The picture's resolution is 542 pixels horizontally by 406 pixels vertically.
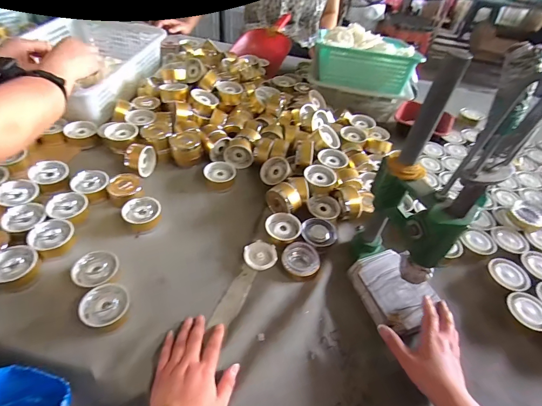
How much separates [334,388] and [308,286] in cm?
16.1

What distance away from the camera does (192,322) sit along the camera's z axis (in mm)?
498

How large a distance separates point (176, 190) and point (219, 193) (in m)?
0.096

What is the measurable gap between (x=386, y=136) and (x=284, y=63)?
0.549 metres

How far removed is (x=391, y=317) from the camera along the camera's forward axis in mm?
519

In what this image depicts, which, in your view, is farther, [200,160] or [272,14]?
[272,14]

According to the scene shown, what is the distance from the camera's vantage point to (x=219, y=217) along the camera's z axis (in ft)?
2.285

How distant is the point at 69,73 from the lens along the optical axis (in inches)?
26.11

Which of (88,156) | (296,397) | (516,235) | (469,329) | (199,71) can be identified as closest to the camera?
(296,397)

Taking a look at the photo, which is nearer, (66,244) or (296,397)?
(296,397)

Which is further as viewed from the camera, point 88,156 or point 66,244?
point 88,156

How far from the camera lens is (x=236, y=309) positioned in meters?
0.529

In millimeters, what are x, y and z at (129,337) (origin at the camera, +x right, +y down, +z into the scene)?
(-210, 200, 478)

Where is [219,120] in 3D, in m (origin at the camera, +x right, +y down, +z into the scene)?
(-0.132, -0.213, 0.830)

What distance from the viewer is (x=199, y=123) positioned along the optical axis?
815 millimetres

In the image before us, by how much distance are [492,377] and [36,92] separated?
2.704 feet

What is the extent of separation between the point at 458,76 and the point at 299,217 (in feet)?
1.233

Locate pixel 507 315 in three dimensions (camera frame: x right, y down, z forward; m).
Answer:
(0.410, 0.194, 0.556)

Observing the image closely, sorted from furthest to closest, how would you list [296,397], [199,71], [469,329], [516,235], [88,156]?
[199,71] → [88,156] → [516,235] → [469,329] → [296,397]

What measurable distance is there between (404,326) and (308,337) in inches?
5.96

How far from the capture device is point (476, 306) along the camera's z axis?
54.9 cm

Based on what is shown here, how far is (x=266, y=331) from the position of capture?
51.2 cm

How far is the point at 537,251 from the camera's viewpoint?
25.81 inches
